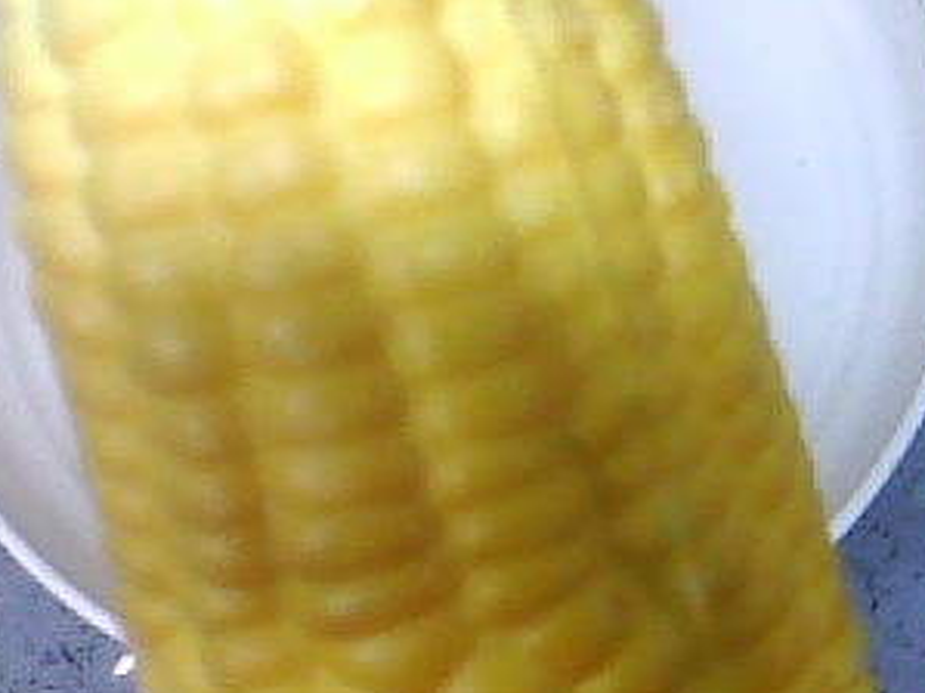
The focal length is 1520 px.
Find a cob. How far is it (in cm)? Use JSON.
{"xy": [481, 592], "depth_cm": 8.1}
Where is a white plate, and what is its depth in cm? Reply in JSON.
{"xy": [812, 35], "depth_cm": 29.5}
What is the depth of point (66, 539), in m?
0.268
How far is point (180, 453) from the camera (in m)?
0.080
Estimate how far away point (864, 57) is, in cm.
29.0
